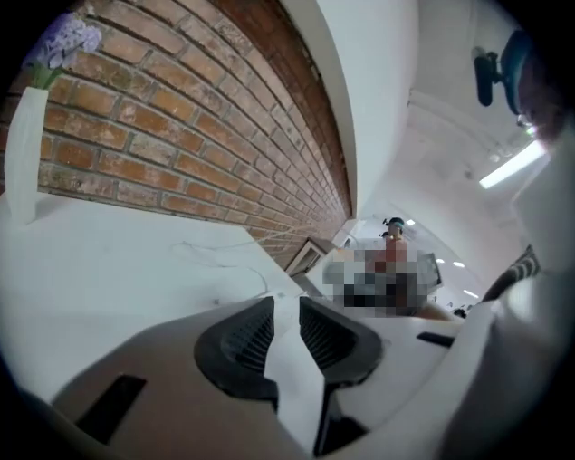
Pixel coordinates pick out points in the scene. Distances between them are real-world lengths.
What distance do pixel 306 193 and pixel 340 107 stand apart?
0.52m

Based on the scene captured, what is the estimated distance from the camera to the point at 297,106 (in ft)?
1.38

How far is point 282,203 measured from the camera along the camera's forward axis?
74.8cm

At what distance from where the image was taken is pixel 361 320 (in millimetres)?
62

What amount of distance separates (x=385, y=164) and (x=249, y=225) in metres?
2.30

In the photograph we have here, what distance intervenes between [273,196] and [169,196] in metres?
0.44

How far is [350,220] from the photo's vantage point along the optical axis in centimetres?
272.1

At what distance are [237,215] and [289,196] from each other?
321 millimetres

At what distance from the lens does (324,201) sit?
1191 millimetres

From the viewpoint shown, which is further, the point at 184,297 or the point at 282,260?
the point at 282,260

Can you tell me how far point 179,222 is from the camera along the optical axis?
1.138ft

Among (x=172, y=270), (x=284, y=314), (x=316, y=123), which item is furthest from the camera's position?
(x=316, y=123)

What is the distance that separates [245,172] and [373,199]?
3032 millimetres

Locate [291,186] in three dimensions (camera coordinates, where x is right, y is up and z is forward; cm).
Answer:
(2.0, 23.2, 71.7)

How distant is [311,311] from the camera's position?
0.09 m

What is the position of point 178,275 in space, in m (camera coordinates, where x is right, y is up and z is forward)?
(-0.208, -0.088, 0.215)

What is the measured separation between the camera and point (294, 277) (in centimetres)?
206.0

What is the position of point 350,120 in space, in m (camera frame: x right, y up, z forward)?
(0.289, 0.498, 0.495)

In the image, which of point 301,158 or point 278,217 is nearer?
point 301,158

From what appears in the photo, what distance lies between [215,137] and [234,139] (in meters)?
0.06

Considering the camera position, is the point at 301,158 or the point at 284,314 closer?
the point at 284,314

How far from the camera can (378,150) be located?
3.423ft

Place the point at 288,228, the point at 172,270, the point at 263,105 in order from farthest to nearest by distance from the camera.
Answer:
the point at 288,228 → the point at 263,105 → the point at 172,270
